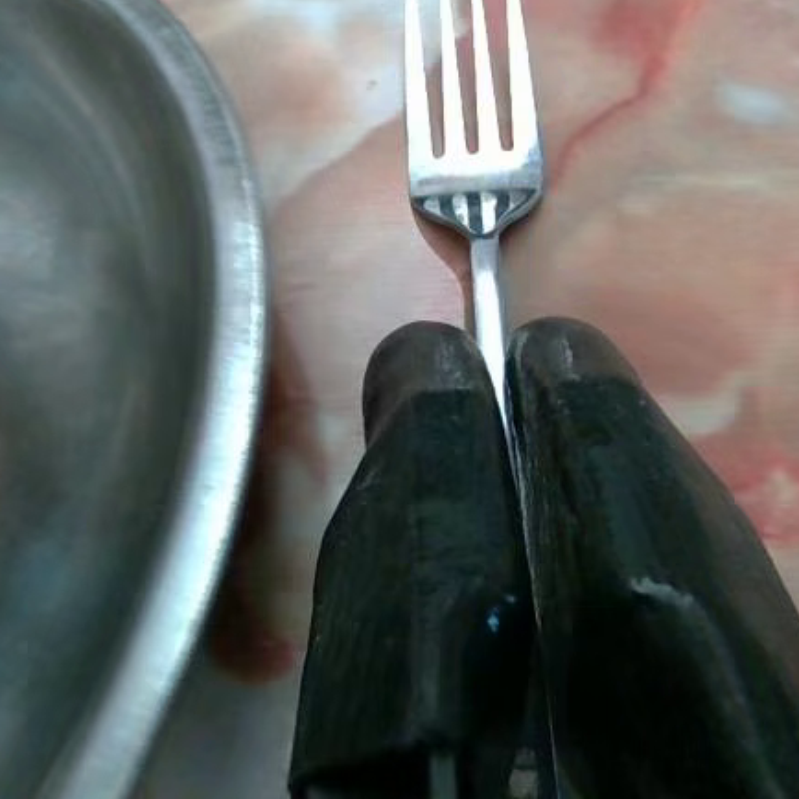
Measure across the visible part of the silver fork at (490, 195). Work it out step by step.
Real size ≈ 2.1 cm
Edges: (411, 199), (539, 193)
Size in pixels = √((539 − 411)² + (199 − 193)²) = 128 px
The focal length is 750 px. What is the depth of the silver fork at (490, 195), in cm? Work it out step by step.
Depth = focal length × real size / size in pixels = 750 × 2.1 / 128 = 12.3 cm
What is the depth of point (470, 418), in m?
0.073
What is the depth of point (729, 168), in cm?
12.3
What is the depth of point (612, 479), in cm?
6.2
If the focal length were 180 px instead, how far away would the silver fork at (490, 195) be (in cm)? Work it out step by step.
Depth = focal length × real size / size in pixels = 180 × 2.1 / 128 = 3.0 cm
